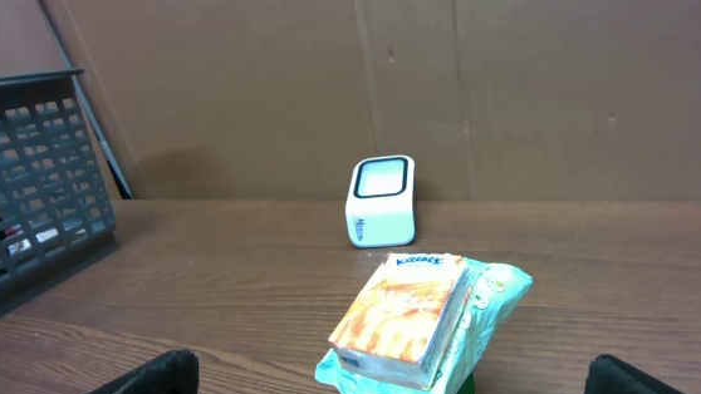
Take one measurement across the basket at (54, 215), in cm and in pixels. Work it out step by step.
Actual size ≈ 26.3 cm
Edge pixels: (55, 73), (55, 261)
Apparent size = 261 − 73 = 188 px
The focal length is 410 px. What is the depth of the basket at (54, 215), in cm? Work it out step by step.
Depth = focal length × actual size / apparent size = 410 × 26.3 / 188 = 57.4 cm
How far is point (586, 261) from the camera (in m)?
0.447
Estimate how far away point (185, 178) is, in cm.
88.1
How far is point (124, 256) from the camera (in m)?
0.650
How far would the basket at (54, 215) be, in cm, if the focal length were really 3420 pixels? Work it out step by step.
Depth = focal length × actual size / apparent size = 3420 × 26.3 / 188 = 478.4 cm
